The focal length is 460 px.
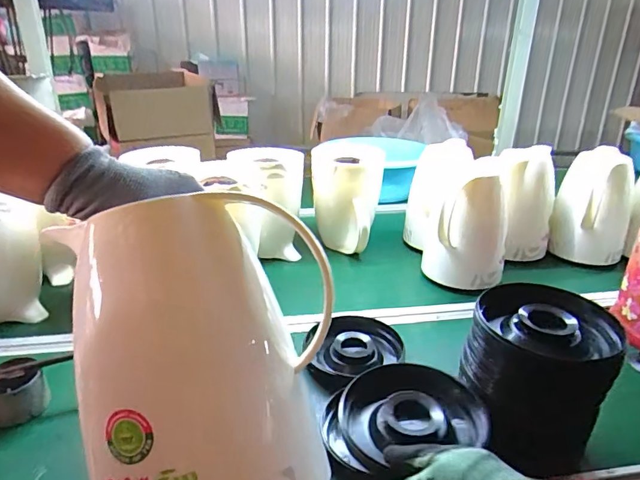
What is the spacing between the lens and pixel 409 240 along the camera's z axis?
1114 millimetres

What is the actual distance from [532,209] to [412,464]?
753 millimetres

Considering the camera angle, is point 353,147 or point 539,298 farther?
point 353,147

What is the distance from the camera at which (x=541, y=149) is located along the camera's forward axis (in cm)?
104.9

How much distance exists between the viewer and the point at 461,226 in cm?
89.1

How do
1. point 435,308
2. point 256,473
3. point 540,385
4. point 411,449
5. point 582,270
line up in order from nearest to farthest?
point 256,473 → point 411,449 → point 540,385 → point 435,308 → point 582,270

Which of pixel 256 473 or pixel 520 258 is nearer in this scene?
pixel 256 473

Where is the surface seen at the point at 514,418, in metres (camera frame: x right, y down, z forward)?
(0.233, 0.214, 0.557)

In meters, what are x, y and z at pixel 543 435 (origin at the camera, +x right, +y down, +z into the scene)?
(0.269, 0.235, 0.559)

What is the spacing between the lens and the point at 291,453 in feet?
0.978

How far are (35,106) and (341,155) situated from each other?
2.543ft

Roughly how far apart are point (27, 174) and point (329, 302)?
23.6 centimetres

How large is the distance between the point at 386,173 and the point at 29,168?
107.6 centimetres

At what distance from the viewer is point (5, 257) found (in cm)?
77.4

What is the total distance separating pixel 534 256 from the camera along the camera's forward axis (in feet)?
3.465

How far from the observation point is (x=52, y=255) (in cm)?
94.2

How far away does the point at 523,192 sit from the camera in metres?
1.014

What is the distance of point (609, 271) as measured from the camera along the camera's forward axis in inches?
40.77

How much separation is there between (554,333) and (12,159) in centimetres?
53.7

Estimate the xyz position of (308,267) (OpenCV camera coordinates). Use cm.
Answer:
(-2.7, 6.3, 105.4)

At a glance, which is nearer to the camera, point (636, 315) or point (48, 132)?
point (48, 132)

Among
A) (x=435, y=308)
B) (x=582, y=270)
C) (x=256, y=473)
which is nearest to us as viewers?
(x=256, y=473)

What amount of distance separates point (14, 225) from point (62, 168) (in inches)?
21.57
